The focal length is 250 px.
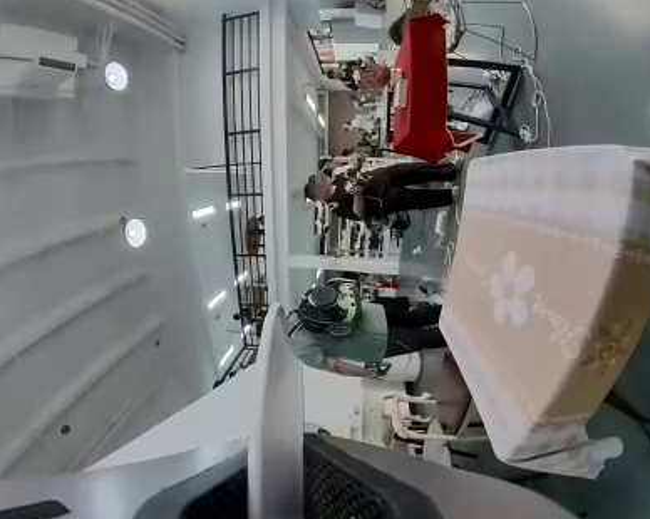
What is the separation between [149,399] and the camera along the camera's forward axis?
5231 millimetres

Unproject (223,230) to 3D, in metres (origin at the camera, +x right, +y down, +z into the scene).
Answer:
(-3.200, -1.011, 7.786)

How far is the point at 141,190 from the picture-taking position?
5216 mm

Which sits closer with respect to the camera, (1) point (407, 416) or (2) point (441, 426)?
(2) point (441, 426)

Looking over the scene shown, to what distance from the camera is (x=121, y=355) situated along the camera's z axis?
4.483 meters

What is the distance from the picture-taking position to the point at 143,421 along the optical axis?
4.864 m

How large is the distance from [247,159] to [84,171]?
331.5cm

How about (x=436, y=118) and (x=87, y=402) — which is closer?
(x=436, y=118)

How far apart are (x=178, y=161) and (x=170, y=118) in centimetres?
98.8

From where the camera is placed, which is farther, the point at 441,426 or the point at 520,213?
the point at 441,426

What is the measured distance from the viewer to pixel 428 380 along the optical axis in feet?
8.380

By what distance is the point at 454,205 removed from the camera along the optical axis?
249.1 cm

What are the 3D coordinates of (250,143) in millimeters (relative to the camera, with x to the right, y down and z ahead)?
(-1435, -2378, 4890)

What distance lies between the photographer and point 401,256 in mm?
5143

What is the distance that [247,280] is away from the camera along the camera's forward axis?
6.022m

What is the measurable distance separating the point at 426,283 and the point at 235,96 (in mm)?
4918

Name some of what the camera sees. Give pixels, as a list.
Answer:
- plate (277, 394)
- bench (563, 307)

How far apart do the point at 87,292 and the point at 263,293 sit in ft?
13.035
